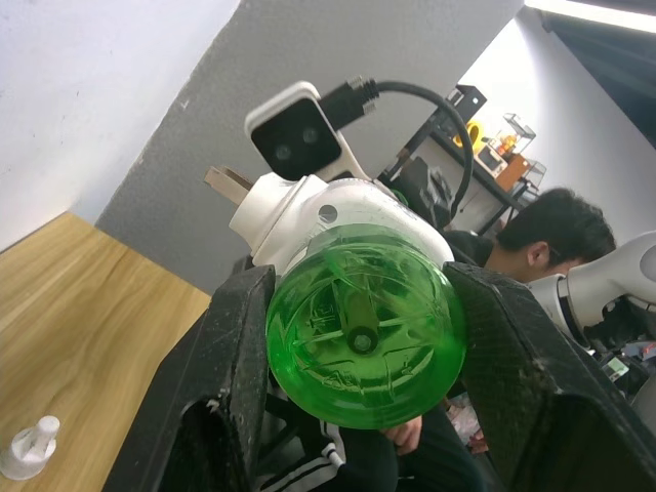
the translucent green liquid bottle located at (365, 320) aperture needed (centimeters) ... 4.4
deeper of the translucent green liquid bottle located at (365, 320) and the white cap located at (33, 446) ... white cap
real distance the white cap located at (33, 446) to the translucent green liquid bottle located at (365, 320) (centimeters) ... 27.5
